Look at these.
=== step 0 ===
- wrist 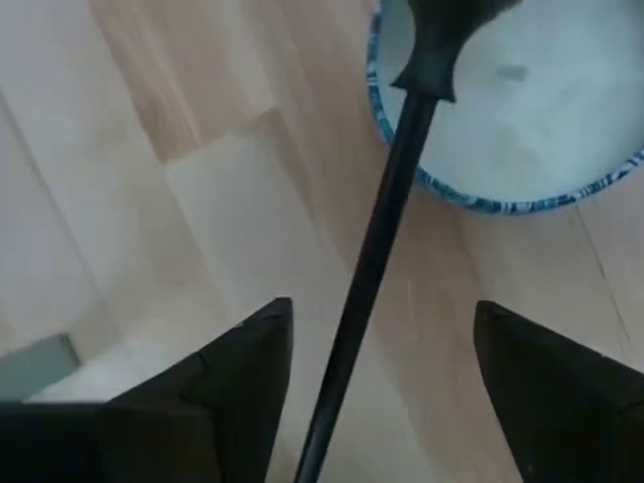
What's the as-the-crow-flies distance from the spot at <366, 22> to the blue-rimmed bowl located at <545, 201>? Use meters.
0.07 metres
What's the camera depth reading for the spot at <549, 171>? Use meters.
0.08 metres
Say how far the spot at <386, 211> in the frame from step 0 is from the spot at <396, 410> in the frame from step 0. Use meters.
0.08 metres
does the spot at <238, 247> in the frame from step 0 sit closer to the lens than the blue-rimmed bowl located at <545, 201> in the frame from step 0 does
no
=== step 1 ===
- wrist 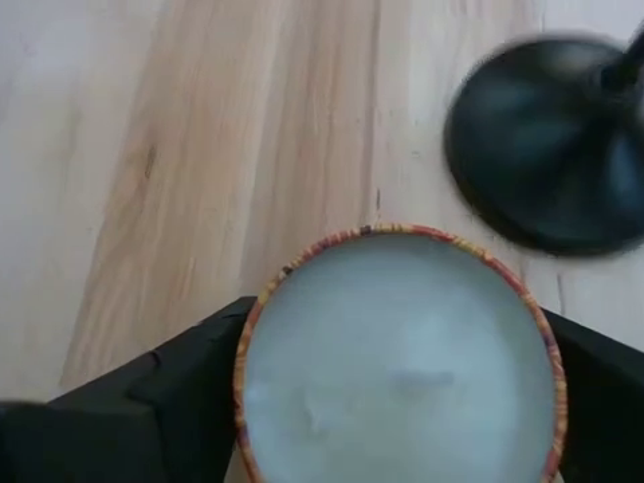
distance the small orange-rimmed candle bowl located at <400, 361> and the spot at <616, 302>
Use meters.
0.07 metres
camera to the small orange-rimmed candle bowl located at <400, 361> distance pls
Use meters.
0.08 metres
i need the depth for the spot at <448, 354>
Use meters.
0.08 metres
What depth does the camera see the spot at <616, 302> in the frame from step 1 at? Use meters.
0.11 metres
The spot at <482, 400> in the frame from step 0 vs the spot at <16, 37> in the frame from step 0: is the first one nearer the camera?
yes
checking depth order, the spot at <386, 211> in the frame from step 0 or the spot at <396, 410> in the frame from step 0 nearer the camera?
the spot at <386, 211> in the frame from step 0
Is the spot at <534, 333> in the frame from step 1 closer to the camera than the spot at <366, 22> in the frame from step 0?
yes
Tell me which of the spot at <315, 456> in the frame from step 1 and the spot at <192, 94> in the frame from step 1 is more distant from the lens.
the spot at <192, 94> in the frame from step 1
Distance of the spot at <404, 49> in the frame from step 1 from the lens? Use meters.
0.14 metres
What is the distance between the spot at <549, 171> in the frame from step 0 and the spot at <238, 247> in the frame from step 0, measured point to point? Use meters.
0.09 metres
